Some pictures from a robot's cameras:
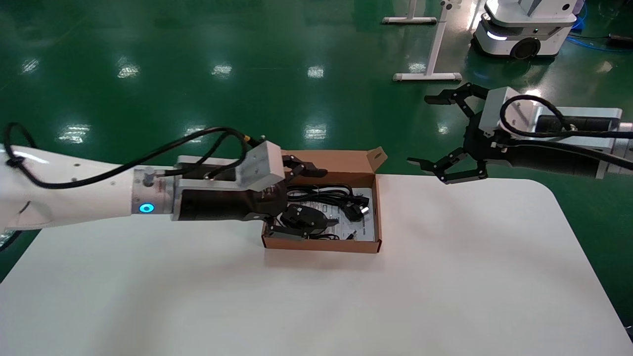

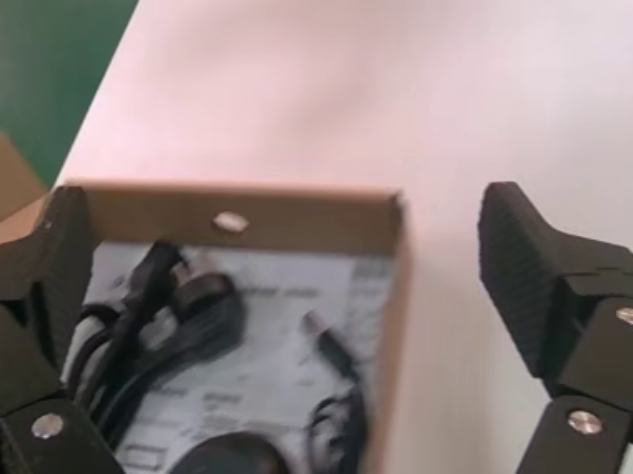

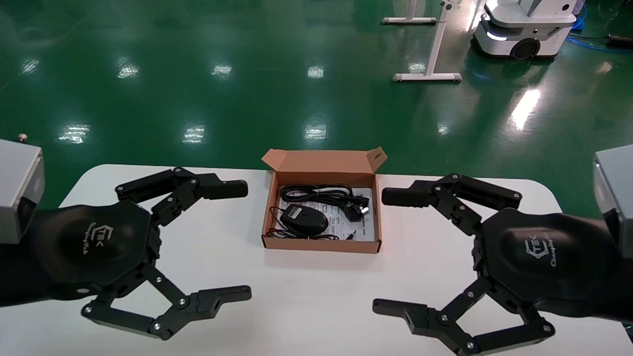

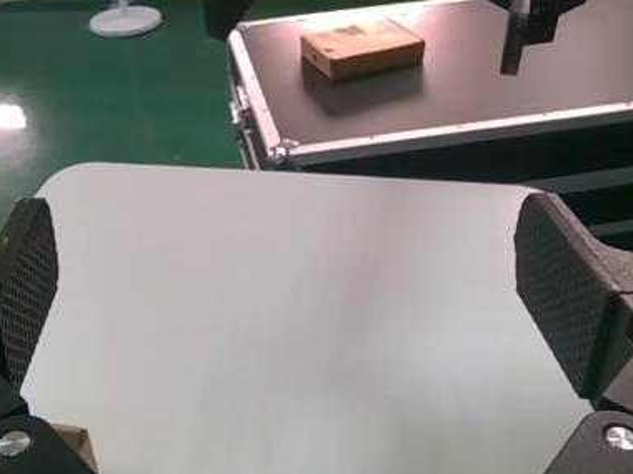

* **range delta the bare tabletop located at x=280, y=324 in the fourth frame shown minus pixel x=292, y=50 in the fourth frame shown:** -104 cm
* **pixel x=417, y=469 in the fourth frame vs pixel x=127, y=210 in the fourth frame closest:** pixel x=417, y=469 in the fourth frame
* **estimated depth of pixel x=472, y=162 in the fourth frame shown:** 145 cm
